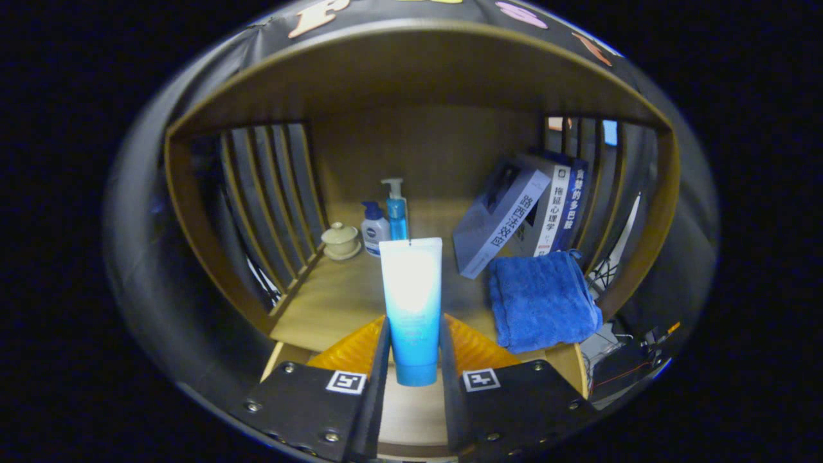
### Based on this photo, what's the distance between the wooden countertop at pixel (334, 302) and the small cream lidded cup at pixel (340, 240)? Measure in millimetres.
152

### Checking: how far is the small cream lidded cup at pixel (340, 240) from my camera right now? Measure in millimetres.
426

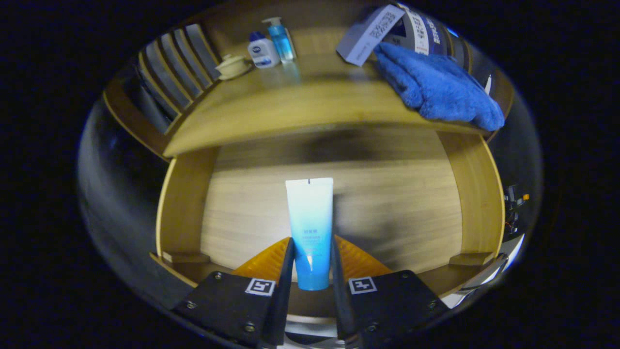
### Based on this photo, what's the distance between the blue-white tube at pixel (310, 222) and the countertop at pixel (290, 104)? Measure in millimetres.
161

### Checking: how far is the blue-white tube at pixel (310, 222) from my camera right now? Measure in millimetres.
127

